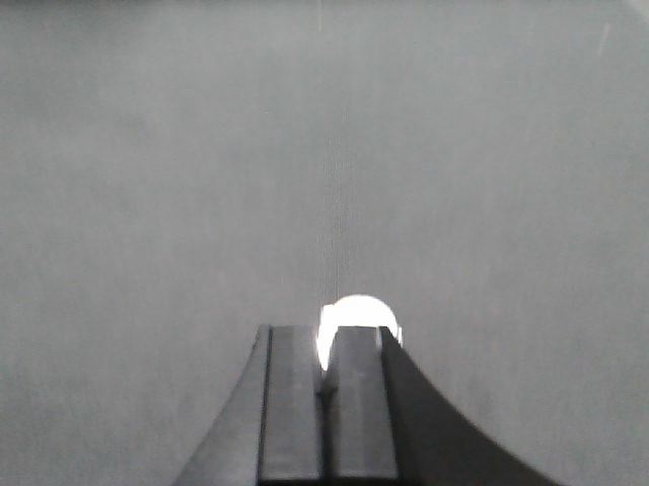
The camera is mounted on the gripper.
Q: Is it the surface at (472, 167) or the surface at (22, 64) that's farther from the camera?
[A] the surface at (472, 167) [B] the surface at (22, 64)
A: B
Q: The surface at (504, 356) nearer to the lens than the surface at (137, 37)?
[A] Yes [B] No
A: A
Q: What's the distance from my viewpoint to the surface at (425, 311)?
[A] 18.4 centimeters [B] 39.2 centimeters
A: B
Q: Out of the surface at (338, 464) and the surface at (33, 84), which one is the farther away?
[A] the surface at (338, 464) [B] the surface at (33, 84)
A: B
